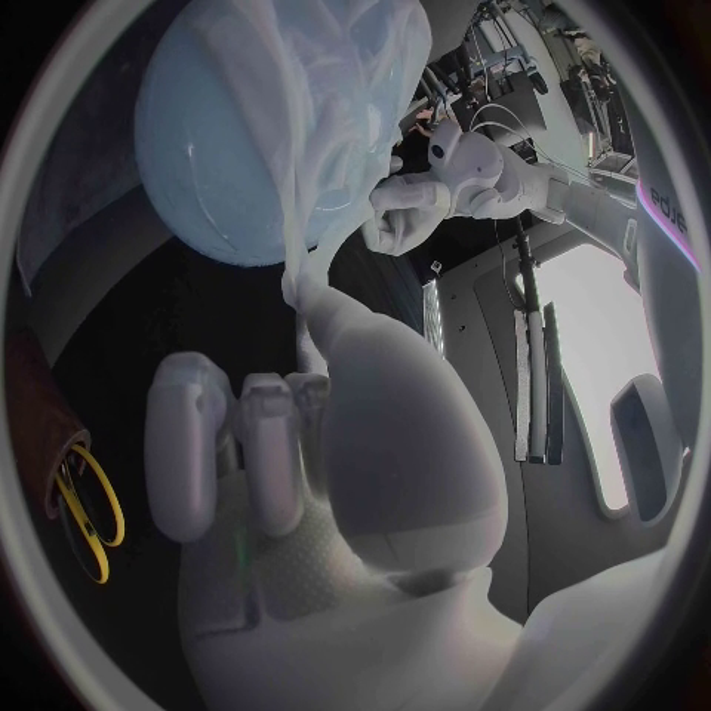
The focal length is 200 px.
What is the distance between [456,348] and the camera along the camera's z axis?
5.306ft

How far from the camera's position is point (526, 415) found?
1.227ft

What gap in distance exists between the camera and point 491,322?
4.767 ft

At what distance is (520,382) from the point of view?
0.405m
